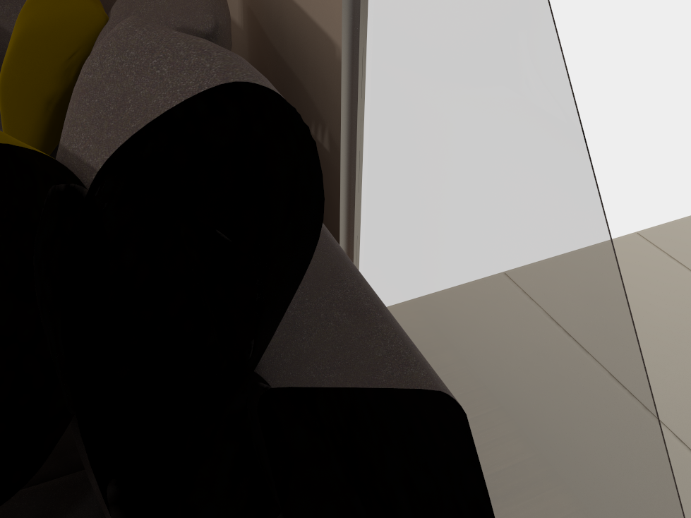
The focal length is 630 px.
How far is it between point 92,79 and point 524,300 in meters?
0.80

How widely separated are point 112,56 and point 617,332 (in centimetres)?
88

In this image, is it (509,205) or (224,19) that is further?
(224,19)

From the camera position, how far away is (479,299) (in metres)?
1.23

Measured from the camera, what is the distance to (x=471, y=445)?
879 mm

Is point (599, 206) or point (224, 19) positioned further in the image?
point (224, 19)

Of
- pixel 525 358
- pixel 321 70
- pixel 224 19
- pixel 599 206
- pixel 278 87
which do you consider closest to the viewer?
pixel 599 206

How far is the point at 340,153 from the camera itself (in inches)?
63.0

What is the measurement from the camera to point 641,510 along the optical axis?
3.10 ft

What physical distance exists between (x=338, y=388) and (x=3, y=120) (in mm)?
1136

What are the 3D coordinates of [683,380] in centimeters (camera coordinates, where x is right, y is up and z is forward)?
(102, -37, 189)

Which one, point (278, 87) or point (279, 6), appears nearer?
point (279, 6)

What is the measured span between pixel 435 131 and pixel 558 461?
2.14 ft

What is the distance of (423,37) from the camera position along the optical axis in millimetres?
1182

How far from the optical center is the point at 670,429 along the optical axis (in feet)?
5.73

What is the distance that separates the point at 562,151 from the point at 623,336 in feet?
0.92

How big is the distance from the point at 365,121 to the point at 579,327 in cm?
76

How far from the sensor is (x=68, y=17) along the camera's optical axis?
1540 mm

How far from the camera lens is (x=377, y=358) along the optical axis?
3.00 ft

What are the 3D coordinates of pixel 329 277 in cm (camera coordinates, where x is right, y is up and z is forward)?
(-3, -3, 106)

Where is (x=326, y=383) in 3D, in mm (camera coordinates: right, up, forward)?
(-26, -174, 873)

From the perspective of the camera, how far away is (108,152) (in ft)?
2.86

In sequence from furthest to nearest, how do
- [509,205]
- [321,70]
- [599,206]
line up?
[321,70] → [509,205] → [599,206]
